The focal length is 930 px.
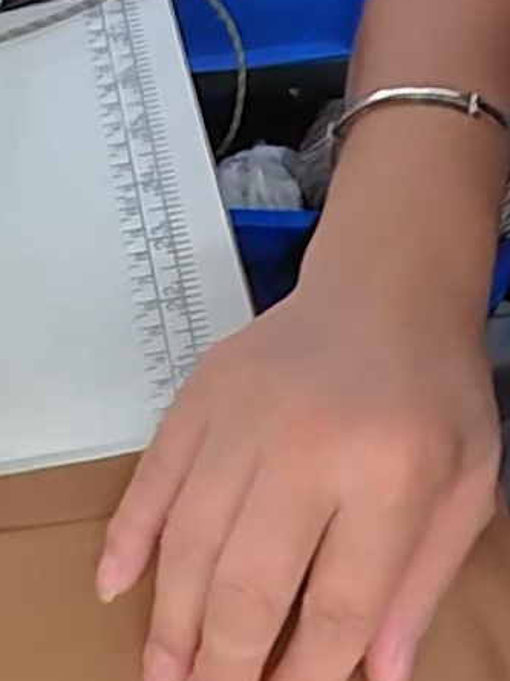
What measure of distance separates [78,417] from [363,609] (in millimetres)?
110

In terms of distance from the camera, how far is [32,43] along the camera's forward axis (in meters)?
0.367

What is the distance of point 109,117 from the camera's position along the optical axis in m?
0.353

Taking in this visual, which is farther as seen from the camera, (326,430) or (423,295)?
(423,295)

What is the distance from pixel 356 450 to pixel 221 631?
0.057 meters

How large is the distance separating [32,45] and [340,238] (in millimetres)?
164

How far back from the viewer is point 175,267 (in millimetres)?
326

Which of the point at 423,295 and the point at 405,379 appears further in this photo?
the point at 423,295

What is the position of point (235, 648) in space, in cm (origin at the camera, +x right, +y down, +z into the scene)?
(-0.6, 7.8, 24.0)

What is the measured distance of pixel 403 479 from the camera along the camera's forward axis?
0.765ft

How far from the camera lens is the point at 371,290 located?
0.272m

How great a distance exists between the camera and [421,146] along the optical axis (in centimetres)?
30.6

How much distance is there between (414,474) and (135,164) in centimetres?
17.0

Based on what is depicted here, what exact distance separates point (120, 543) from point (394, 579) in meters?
0.074

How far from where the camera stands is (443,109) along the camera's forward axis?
1.025ft

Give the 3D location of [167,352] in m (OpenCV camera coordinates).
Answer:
(-0.030, 0.004, 0.311)

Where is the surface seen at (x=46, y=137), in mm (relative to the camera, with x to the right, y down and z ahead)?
(-80, -78, 347)

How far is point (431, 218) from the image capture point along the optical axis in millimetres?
293

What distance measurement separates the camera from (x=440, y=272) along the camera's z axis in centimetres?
28.2
